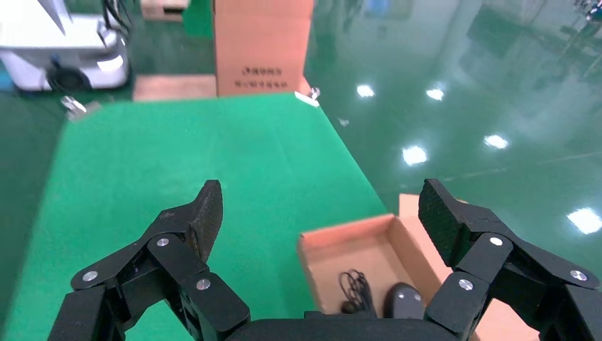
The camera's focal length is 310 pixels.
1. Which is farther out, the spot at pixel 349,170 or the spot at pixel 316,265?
It's the spot at pixel 349,170.
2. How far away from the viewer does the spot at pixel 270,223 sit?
It's about 542 millimetres away.
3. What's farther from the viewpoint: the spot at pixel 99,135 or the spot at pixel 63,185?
It would be the spot at pixel 99,135.
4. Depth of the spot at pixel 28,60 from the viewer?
Close to 1651 millimetres.
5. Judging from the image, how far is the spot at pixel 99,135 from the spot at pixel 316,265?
Close to 519 millimetres.
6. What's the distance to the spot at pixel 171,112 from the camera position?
About 724 millimetres.
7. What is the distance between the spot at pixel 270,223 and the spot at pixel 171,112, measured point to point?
Close to 387 millimetres.
